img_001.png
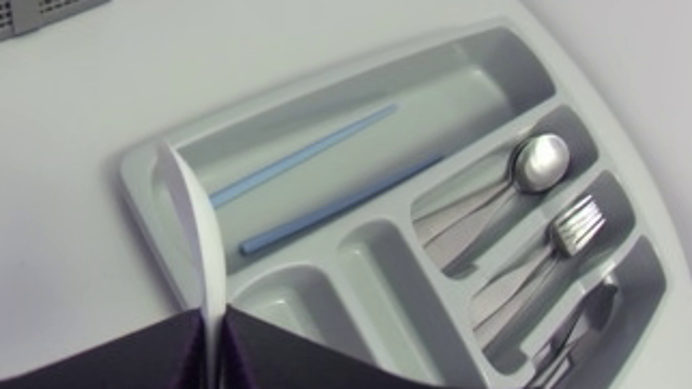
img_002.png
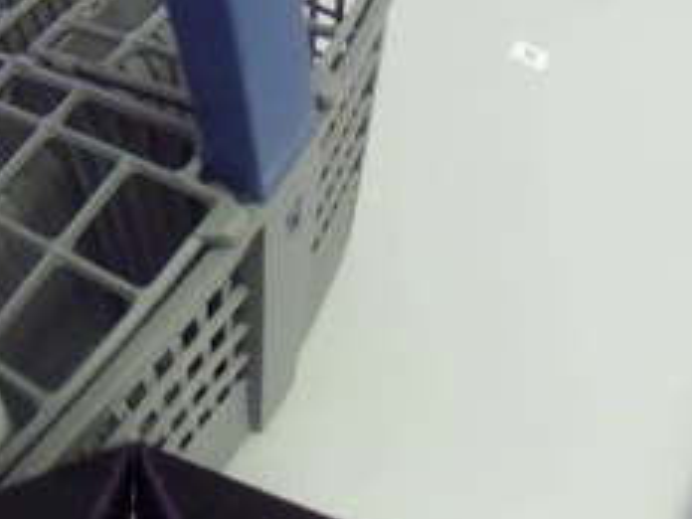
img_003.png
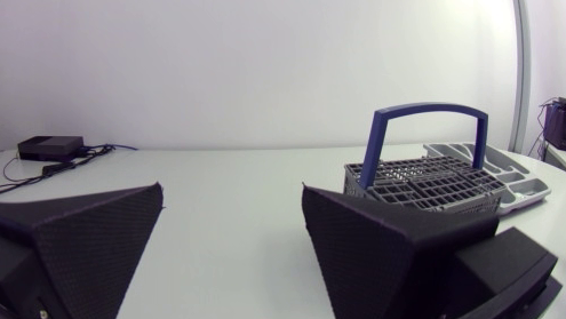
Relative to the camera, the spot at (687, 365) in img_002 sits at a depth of 9.0 inches.
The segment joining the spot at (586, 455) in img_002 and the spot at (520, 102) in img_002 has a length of 6.1 inches.
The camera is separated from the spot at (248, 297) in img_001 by 9.3 inches.
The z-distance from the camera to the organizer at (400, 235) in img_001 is 10.5 inches.
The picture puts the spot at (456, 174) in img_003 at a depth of 12.3 inches.
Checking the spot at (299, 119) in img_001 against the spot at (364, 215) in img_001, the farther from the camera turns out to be the spot at (299, 119) in img_001.
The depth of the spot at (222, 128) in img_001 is 10.0 inches.
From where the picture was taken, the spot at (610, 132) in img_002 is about 11.3 inches away.
